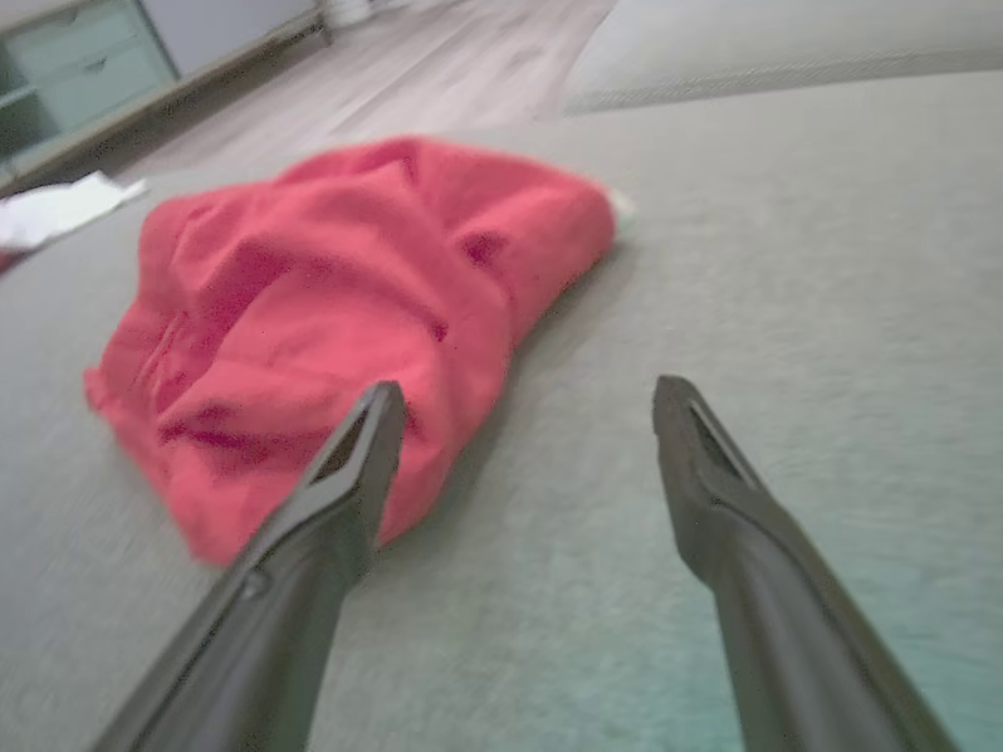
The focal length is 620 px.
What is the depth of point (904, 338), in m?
0.17
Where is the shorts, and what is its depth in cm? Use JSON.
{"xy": [318, 312], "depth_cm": 16.8}
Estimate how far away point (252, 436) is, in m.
0.17
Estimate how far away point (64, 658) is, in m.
0.17
